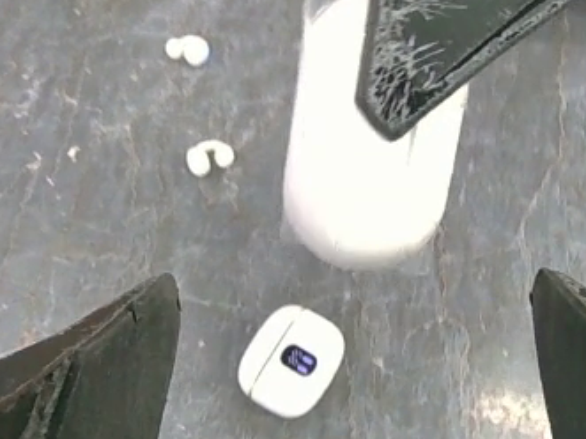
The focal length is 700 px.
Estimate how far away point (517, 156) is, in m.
0.419
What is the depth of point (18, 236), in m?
0.409
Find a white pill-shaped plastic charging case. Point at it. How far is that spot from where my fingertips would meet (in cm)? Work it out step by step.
Where the fingertips would meet: pixel (356, 291), depth ≈ 14.9 cm
White pill-shaped plastic charging case: pixel (363, 193), depth ≈ 15.6 cm
Forward = object depth - fingertip depth = 15.6 - 14.9 = 0.7 cm
Right of the fingertips ≈ 0.2 cm
Down from the fingertips ≈ -2.1 cm
Straight-line distance = √(forward² + right² + down²) = √(0.7² + 0.2² + (-2.1)²) = 2.2 cm
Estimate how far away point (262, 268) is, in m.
0.393
